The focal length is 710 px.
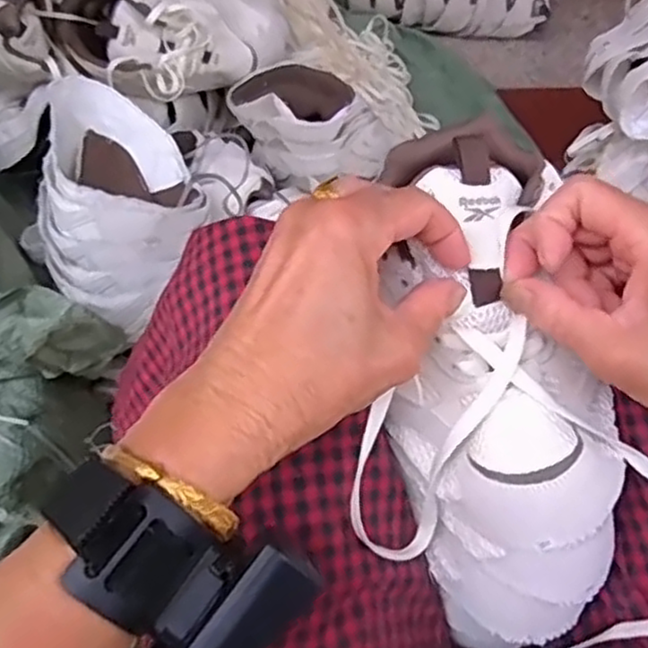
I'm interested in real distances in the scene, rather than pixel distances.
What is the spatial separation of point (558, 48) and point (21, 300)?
3.384 feet

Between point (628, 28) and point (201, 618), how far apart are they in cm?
75.5

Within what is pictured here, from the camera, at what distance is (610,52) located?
0.706 metres

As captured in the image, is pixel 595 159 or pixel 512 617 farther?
pixel 595 159

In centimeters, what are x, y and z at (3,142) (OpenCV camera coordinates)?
(-37.1, -21.5, 86.1)

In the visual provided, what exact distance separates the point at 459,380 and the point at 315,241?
0.115 m

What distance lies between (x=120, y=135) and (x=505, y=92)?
0.641 m

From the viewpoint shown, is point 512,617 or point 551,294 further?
point 512,617

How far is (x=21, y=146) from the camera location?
859 mm

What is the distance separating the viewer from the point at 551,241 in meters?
0.296

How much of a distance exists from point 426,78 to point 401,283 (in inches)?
35.51

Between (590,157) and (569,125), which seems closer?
(590,157)

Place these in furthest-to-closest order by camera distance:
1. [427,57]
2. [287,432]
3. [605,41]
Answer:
[427,57]
[605,41]
[287,432]

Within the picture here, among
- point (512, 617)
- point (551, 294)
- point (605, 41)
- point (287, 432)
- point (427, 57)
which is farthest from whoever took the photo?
point (427, 57)

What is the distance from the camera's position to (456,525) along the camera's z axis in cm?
35.7

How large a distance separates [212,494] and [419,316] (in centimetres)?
10.8

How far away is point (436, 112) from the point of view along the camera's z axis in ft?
3.560

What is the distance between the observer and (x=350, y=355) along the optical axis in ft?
0.873

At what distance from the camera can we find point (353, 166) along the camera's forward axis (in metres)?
0.861

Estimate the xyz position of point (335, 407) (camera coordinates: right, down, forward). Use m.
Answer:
(0.005, 0.030, 0.267)

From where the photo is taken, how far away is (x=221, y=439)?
252 millimetres

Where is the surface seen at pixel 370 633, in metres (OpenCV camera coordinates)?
(0.023, 0.139, 0.342)

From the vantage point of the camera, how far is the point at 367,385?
271 mm
